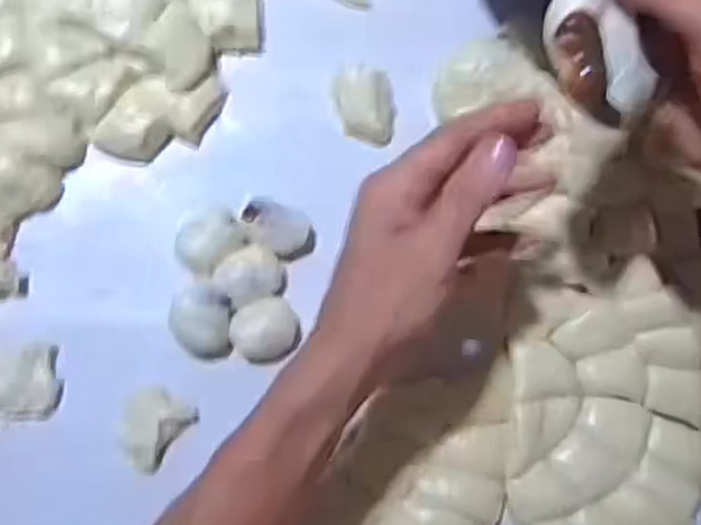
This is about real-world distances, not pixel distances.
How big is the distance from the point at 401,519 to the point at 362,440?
0.173 ft

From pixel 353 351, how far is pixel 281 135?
20.8 centimetres

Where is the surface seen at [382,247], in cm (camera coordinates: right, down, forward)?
(1.4, -0.7, 34.6)

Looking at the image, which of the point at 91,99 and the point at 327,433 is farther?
the point at 91,99

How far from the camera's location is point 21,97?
483 millimetres

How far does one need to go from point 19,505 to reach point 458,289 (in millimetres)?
292

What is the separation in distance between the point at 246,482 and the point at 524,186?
0.19 meters

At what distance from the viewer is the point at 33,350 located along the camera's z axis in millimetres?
474

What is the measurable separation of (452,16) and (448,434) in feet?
0.88

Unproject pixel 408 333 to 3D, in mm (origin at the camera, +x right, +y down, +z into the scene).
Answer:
(25, 31, 347)

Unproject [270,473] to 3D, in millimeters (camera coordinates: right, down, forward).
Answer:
(-36, 95, 362)

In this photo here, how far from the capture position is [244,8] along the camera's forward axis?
1.666 ft

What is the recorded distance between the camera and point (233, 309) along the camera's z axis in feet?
1.58

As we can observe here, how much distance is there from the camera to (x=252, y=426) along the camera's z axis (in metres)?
0.36

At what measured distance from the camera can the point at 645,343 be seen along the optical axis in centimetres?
50.8

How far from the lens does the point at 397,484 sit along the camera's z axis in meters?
0.48

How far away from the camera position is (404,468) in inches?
19.25

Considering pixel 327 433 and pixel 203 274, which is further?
pixel 203 274

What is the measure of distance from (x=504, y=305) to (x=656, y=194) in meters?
0.12

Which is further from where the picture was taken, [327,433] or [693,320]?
[693,320]

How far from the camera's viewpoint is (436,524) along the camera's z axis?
0.48m
